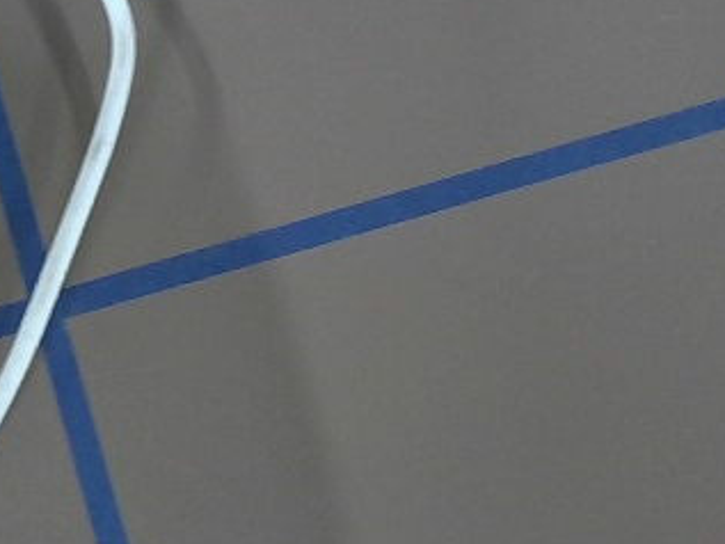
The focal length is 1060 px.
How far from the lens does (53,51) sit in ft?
1.132

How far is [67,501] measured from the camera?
1.111ft

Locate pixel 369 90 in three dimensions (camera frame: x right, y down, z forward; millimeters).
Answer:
(2, -61, 356)

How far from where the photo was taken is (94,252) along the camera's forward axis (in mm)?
343

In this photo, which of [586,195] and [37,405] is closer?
[37,405]

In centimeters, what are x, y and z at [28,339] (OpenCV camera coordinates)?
(-10.3, 2.1, 32.2)

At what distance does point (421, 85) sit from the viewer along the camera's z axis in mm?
358

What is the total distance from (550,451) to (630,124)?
0.112 m

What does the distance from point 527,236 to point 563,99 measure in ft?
0.158

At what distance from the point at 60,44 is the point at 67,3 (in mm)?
14

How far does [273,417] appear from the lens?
34.8 centimetres

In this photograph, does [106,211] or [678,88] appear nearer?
[106,211]

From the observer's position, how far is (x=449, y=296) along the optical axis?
35.6 centimetres

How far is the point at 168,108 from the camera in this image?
34.8cm

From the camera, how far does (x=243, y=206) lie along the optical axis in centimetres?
35.0

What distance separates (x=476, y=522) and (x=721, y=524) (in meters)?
0.079

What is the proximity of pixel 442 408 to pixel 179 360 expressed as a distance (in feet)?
0.286

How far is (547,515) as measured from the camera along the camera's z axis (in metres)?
0.357

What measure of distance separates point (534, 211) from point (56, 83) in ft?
0.542

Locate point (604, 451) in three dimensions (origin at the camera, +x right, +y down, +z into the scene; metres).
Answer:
(0.078, 0.058, 0.360)
